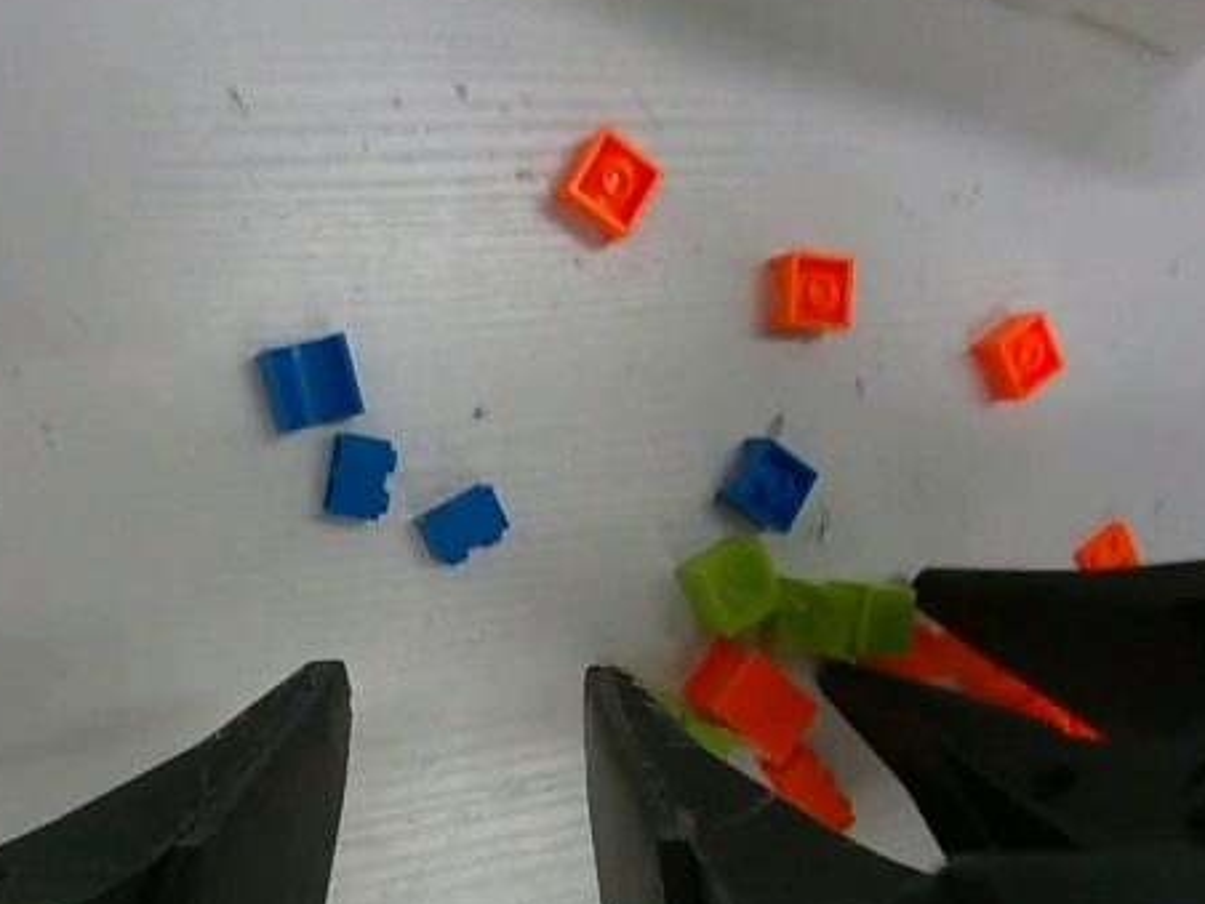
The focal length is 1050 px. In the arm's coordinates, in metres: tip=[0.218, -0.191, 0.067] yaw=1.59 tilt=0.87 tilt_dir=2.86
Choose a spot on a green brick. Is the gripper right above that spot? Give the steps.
Green brick: pixel (731, 582)
Where the gripper would land: (383, 632)
Offset right in the image ≈ 0.074 m
Offset up in the image ≈ 0.008 m
Image right, in the arm's axes = (cos(yaw), sin(yaw)) = (cos(1.59), sin(1.59)) = (-0.019, 1.000)
Image up, in the arm's axes = (-sin(yaw), cos(yaw)) = (-1.000, -0.019)
Move = offset right × image right + offset up × image up = 0.074 × (-0.019, 1.000) + 0.008 × (-1.000, -0.019) = (-0.009, 0.074) m
New position = tip + move = (0.218, -0.191) + (-0.009, 0.074) = (0.209, -0.117) m
Length of the move = √((-0.009)² + 0.074²) = 0.075 m
Lined up (within 0.02 m)? 0.075 ≥ 0.02, so no
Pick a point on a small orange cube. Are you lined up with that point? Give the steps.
Small orange cube: pixel (611, 182)
Where the gripper would land: (383, 632)
Offset right in the image ≈ 0.046 m
Offset up in the image ≈ 0.090 m
Image right, in the arm's axes = (cos(yaw), sin(yaw)) = (cos(1.59), sin(1.59)) = (-0.019, 1.000)
Image up, in the arm's axes = (-sin(yaw), cos(yaw)) = (-1.000, -0.019)
Move = offset right × image right + offset up × image up = 0.046 × (-0.019, 1.000) + 0.090 × (-1.000, -0.019) = (-0.091, 0.044) m
New position = tip + move = (0.218, -0.191) + (-0.091, 0.044) = (0.127, -0.147) m
Length of the move = √((-0.091)² + 0.044²) = 0.101 m
Lined up (within 0.02 m)? 0.101 ≥ 0.02, so no
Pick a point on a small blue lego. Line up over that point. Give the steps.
Small blue lego: pixel (771, 484)
Where the gripper would land: (383, 632)
Offset right in the image ≈ 0.086 m
Offset up in the image ≈ 0.029 m
Image right, in the arm's axes = (cos(yaw), sin(yaw)) = (cos(1.59), sin(1.59)) = (-0.019, 1.000)
Image up, in the arm's axes = (-sin(yaw), cos(yaw)) = (-1.000, -0.019)
Move = offset right × image right + offset up × image up = 0.086 × (-0.019, 1.000) + 0.029 × (-1.000, -0.019) = (-0.031, 0.085) m
New position = tip + move = (0.218, -0.191) + (-0.031, 0.085) = (0.187, -0.106) m
Length of the move = √((-0.031)² + 0.085²) = 0.090 m
Lined up already (within 0.02 m)? 0.090 ≥ 0.02, so no
